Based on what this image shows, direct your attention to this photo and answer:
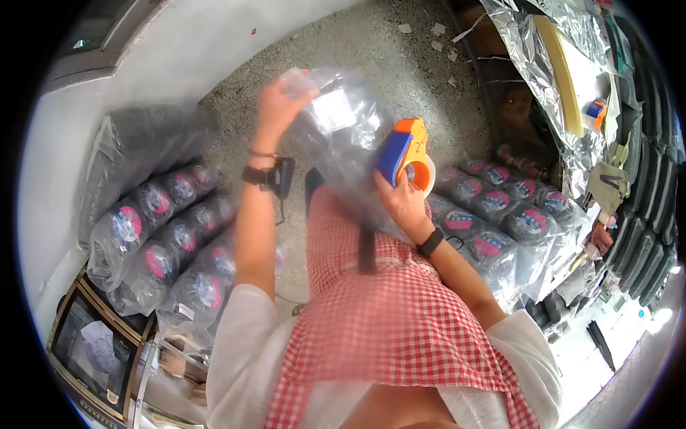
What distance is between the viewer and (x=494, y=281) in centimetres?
66.8

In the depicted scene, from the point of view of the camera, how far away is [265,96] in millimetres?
277

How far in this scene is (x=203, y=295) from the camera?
63.3 centimetres

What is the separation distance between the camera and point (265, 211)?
327 mm

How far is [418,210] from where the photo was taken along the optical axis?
39.8 centimetres

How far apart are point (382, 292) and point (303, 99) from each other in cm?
29.1

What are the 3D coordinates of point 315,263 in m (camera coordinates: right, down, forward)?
(-0.056, 0.098, 0.439)

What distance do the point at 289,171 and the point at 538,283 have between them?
1.151 m

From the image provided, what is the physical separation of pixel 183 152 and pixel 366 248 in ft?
2.964

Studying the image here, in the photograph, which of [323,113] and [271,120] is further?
[323,113]

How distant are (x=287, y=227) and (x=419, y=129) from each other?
3.728 feet

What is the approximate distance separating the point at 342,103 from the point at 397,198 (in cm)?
19.8

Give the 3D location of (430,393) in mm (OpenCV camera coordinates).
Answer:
(66, 140, 120)

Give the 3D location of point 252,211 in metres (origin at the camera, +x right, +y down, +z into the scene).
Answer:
(-0.134, -0.005, 0.309)

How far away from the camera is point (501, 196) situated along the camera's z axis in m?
0.814

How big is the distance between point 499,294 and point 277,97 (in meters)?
0.956

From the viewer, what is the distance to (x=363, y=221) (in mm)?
484

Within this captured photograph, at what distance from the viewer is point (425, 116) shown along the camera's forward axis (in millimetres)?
1083

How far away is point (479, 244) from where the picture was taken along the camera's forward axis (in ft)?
2.431
